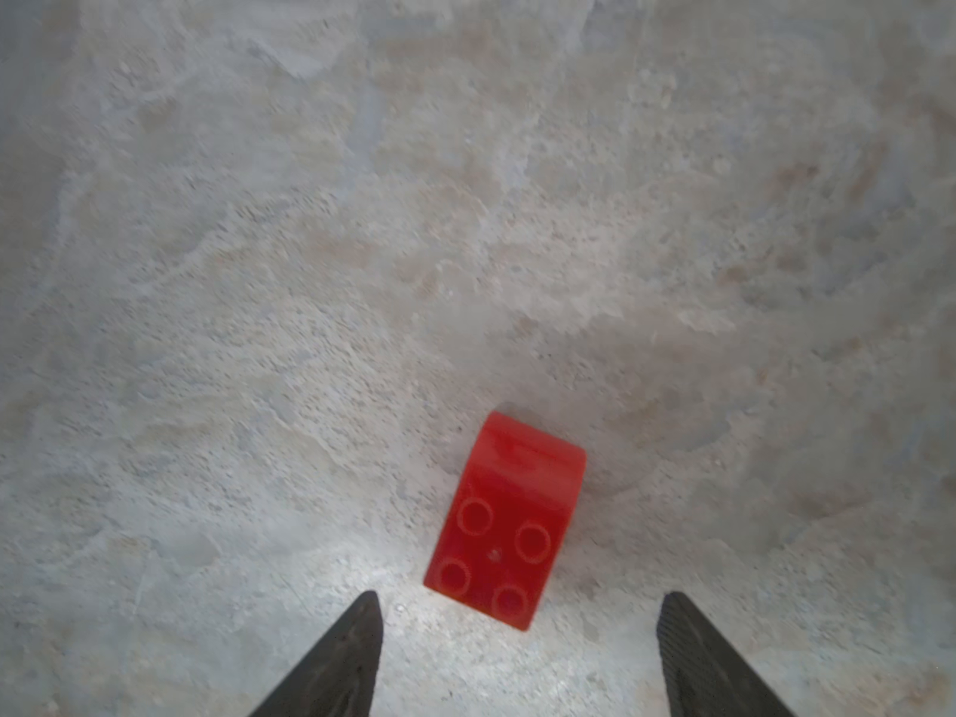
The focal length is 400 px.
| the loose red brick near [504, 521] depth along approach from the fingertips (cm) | 1.8 |
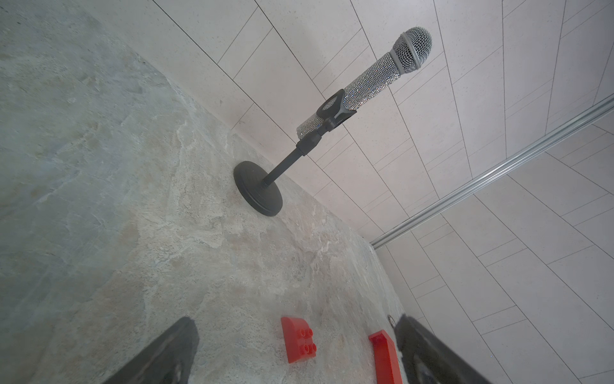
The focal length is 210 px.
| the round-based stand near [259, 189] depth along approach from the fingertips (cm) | 27.6 |
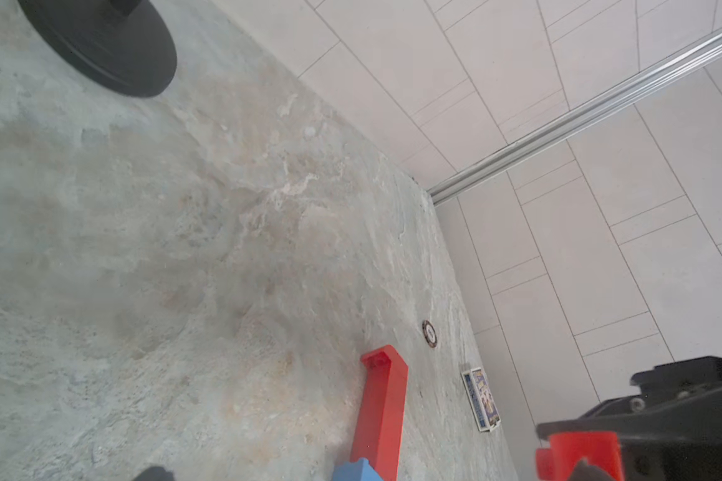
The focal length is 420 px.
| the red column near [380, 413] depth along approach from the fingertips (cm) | 20.7 |
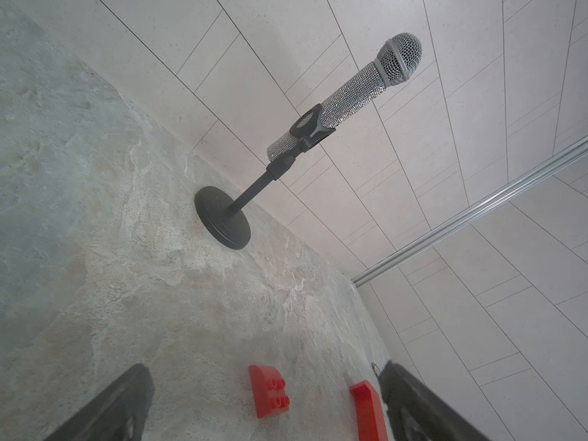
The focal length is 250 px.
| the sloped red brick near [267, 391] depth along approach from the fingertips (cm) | 8.9 |
